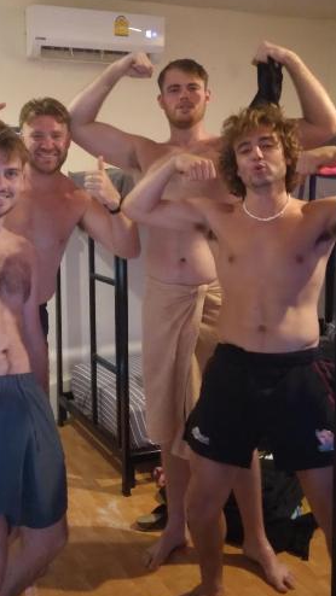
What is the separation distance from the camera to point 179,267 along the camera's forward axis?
8.14 feet

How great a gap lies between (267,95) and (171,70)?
1.40 ft

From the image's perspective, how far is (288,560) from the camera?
104 inches

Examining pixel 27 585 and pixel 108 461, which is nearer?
pixel 27 585

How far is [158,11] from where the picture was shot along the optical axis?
408 cm

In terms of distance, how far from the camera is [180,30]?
4181 mm

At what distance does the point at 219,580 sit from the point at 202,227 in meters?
1.20

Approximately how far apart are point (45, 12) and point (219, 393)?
2585mm

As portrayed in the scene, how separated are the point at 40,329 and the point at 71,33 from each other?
230cm

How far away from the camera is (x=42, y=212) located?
239cm

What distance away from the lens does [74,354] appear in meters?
4.22

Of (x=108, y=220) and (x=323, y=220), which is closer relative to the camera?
(x=323, y=220)

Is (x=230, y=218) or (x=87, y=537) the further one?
(x=87, y=537)

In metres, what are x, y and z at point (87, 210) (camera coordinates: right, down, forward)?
(-0.29, -0.32, 2.45)

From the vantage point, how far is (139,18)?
3821 mm

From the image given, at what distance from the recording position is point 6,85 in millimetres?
3759

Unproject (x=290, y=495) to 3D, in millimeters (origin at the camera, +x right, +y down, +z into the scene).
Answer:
(490, 789, 2788)

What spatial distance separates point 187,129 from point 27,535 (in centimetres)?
149

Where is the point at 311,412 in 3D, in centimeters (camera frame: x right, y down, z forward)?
(40, 32, 193)

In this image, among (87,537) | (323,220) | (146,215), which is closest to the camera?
(323,220)

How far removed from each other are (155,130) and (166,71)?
175 cm

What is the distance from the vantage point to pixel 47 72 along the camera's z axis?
3.84 m

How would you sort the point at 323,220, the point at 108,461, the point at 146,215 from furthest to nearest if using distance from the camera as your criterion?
the point at 108,461
the point at 146,215
the point at 323,220
